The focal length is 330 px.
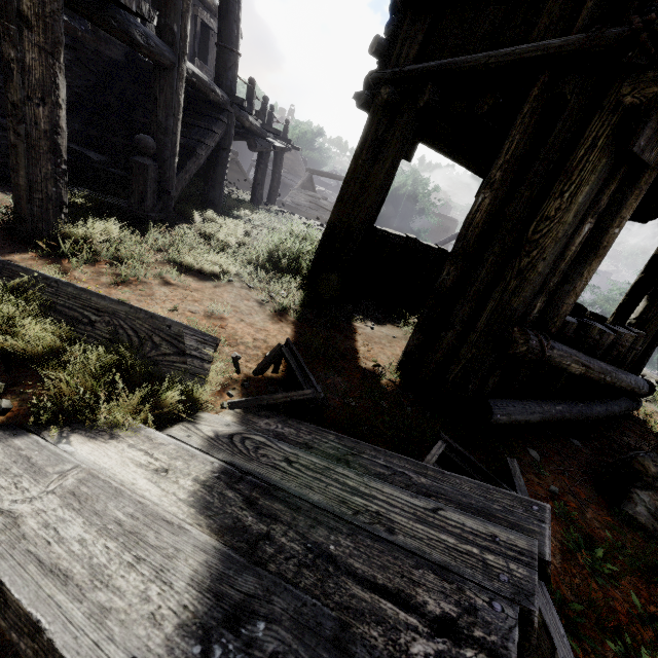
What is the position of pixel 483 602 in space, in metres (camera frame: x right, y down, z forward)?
(0.40, 0.70, 0.84)

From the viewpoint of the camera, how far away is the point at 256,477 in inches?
52.2

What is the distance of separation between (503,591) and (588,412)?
3594 mm

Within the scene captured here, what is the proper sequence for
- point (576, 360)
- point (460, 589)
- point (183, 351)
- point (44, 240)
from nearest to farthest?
point (460, 589) → point (183, 351) → point (576, 360) → point (44, 240)

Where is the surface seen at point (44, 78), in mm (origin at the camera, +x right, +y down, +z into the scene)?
(-2525, -2223, 2922)

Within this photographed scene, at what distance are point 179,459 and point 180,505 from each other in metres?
0.33

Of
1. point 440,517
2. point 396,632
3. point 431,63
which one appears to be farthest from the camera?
point 431,63

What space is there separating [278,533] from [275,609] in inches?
11.4

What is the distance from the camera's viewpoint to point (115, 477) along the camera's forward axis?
4.05 ft

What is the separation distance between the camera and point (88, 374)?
1887 mm

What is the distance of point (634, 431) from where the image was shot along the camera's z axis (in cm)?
429

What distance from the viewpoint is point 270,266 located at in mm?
5066

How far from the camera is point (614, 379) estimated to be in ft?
11.5

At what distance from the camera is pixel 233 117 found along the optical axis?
7.09 meters

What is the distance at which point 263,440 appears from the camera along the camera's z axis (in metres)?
1.72

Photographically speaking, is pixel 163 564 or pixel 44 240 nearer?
pixel 163 564

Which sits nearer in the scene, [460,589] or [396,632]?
[396,632]

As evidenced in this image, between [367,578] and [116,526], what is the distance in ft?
2.37

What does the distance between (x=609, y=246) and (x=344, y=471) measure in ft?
9.29

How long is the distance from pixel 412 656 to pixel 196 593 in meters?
0.49

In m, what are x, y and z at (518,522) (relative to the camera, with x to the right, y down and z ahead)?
(0.76, 0.77, 1.32)

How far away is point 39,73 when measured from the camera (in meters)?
2.89
